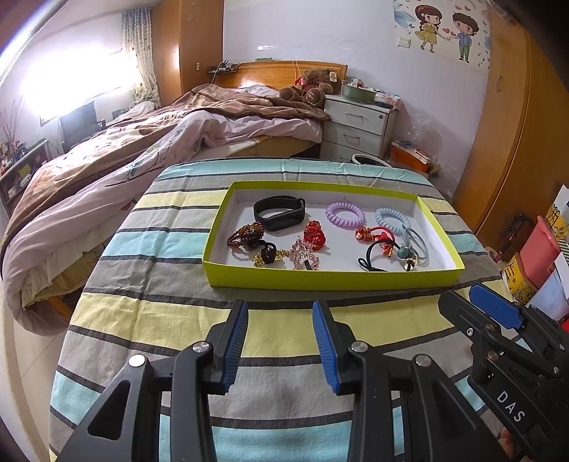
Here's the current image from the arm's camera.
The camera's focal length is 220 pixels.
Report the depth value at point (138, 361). Somewhere near 62 millimetres.
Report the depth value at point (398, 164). Somewhere near 1237 millimetres.
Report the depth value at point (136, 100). Somewhere near 1686 millimetres.
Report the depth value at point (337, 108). Somewhere near 1057 millimetres.
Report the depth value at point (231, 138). Somewhere near 813 millimetres.
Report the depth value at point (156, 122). Somewhere near 1063 millimetres.
